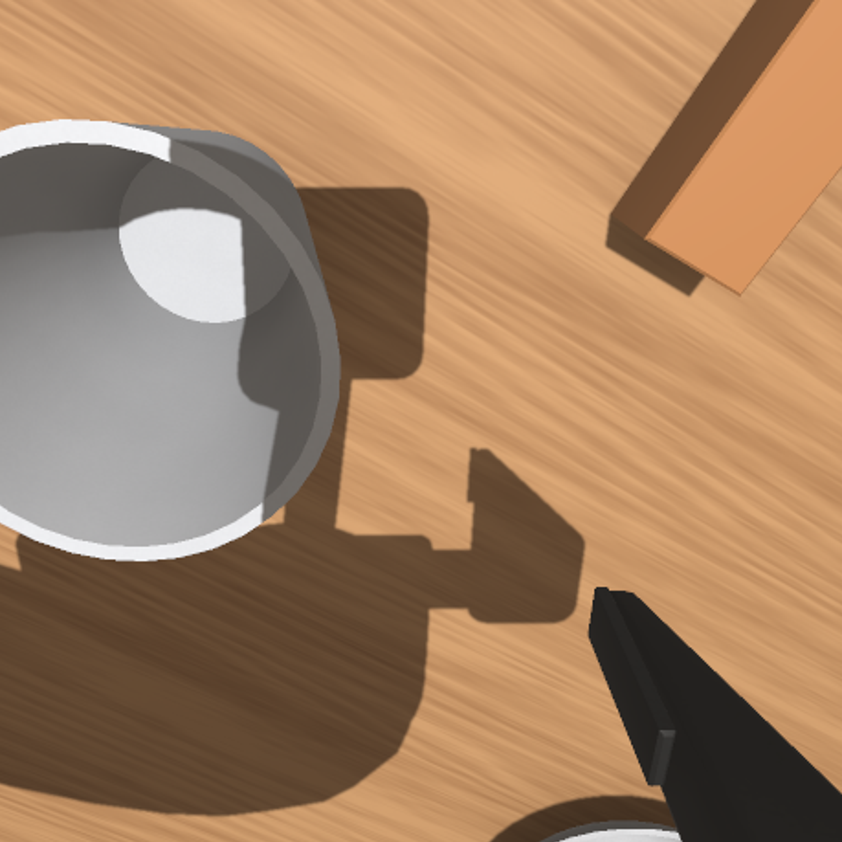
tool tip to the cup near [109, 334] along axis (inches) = 3
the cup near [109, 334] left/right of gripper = left
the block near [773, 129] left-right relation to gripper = right
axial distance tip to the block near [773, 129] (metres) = 0.09
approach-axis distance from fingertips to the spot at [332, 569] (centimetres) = 12
